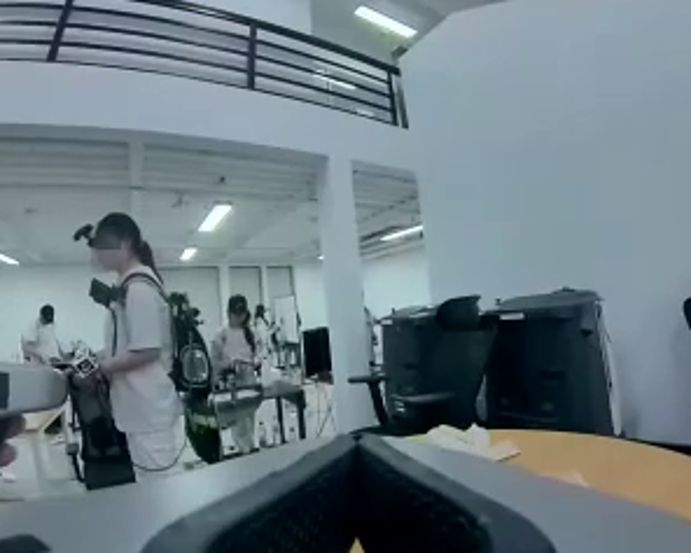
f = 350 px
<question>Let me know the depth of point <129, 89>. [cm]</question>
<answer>195.1 cm.</answer>
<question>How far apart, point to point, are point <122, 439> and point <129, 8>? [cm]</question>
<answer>326.4 cm.</answer>
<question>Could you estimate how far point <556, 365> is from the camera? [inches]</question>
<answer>56.4 in.</answer>
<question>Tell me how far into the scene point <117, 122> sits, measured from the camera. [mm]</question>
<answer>1917 mm.</answer>
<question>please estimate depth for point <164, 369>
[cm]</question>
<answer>132.0 cm.</answer>
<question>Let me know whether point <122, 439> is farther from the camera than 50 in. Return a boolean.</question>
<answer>True</answer>
